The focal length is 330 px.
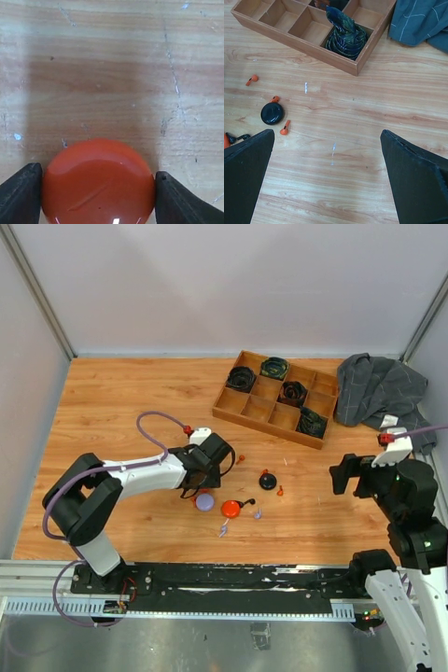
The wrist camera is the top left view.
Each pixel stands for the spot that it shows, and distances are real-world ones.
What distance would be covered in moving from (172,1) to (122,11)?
0.020 meters

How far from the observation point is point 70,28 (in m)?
0.137

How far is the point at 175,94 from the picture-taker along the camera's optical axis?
146 millimetres

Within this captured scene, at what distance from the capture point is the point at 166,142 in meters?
0.151

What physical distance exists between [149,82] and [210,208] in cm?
6.3

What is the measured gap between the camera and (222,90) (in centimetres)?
14.7

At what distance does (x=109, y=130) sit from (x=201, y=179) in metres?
0.050

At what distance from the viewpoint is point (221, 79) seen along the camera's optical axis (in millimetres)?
146

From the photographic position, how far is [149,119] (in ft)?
0.486

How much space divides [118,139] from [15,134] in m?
0.046

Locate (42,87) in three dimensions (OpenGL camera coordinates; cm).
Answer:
(-3.0, 1.0, -14.2)

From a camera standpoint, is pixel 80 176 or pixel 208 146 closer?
pixel 80 176

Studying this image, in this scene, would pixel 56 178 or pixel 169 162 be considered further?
pixel 169 162

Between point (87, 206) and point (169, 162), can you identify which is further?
point (169, 162)

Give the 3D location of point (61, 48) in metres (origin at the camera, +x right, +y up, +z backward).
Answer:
(-0.021, 0.026, -0.139)

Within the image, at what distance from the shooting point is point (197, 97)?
14.7 centimetres

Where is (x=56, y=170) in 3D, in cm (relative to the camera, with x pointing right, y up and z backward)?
(-2.2, -2.3, -13.0)

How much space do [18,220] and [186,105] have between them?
0.086 meters

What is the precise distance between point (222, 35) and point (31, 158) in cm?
9.8

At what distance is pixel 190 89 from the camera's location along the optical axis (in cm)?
14.6

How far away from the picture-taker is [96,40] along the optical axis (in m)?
0.139
